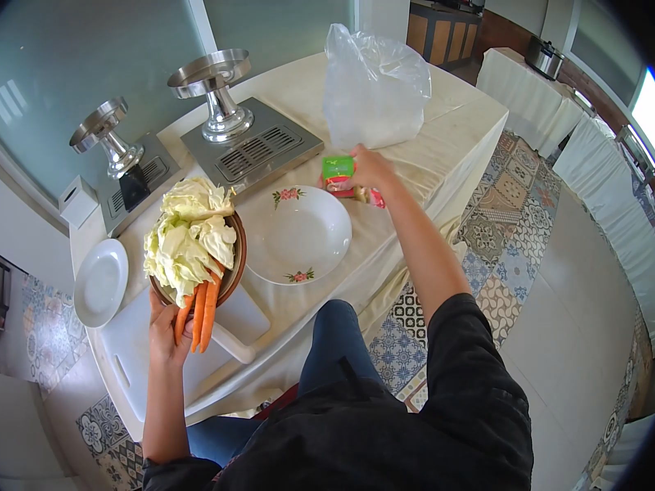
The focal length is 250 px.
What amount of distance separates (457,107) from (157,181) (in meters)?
0.963

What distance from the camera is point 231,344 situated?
0.352 metres

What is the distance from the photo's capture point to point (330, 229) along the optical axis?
1.478 ft

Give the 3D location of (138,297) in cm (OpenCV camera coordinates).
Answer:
(-39.8, 10.8, 41.4)

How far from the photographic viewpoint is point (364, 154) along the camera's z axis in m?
0.456

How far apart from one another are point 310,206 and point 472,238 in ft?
3.945

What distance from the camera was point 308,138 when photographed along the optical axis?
0.550m

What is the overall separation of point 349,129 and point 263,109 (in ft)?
0.936

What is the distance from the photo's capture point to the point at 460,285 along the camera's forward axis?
315 mm

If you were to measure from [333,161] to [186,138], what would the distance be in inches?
17.01

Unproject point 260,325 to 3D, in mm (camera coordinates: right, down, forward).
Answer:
(-111, 135, 400)

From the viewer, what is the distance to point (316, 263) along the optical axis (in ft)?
1.418

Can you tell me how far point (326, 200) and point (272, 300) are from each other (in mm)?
210

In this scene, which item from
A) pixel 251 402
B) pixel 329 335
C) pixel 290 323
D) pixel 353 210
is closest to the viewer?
pixel 290 323

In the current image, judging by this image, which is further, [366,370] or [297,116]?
[297,116]

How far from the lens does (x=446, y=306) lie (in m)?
0.303

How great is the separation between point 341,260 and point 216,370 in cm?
29.4

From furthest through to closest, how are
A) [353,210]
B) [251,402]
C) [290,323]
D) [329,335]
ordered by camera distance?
[251,402], [329,335], [353,210], [290,323]

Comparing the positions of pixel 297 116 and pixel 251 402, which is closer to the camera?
pixel 297 116

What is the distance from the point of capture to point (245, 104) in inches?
25.13

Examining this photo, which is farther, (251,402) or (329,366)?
(251,402)

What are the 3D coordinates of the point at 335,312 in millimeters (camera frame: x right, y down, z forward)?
(26, 196, 719)

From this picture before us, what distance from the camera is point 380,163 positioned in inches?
16.75
